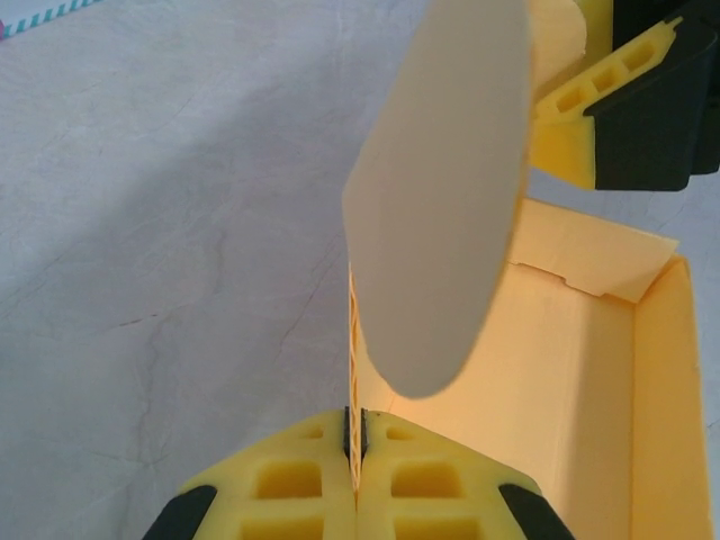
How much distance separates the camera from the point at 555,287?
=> 23.4 centimeters
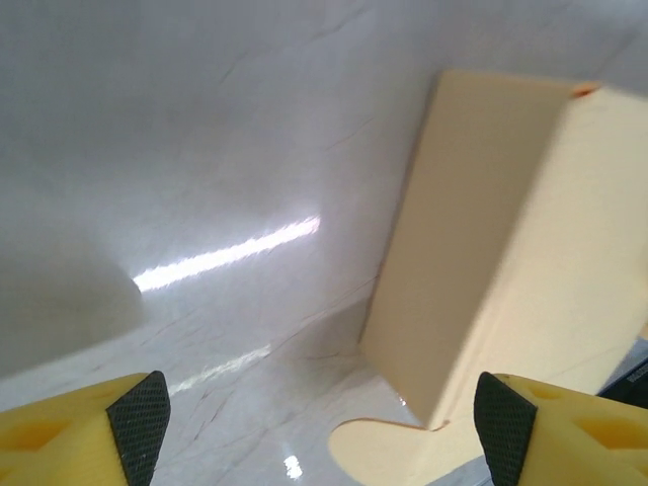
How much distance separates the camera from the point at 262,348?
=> 12.8 centimeters
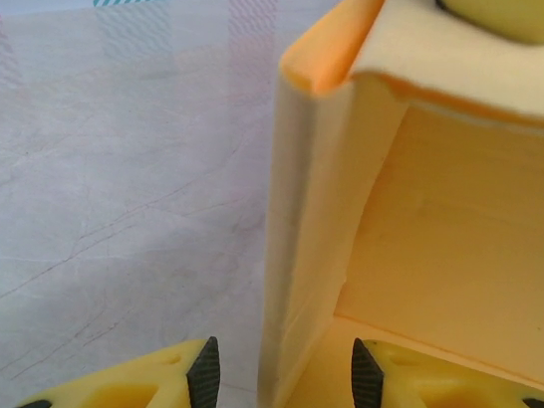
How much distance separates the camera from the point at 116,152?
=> 19.8 centimeters
